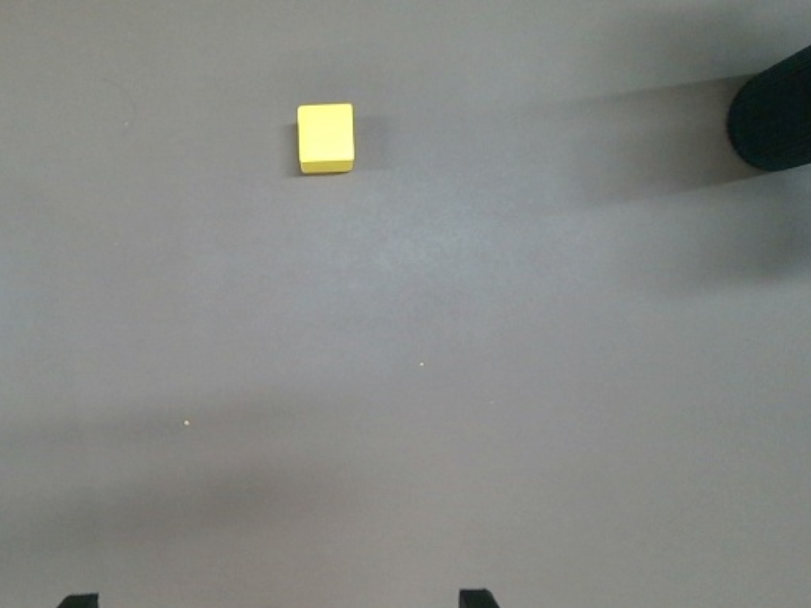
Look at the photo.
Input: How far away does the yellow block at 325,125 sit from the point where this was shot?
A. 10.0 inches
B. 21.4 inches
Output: B.
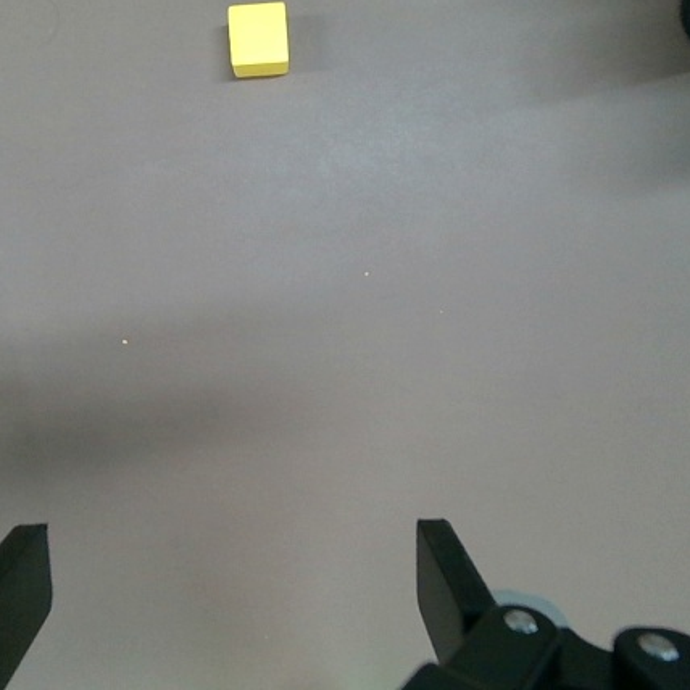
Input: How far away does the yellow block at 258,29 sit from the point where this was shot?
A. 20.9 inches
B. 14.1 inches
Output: A.
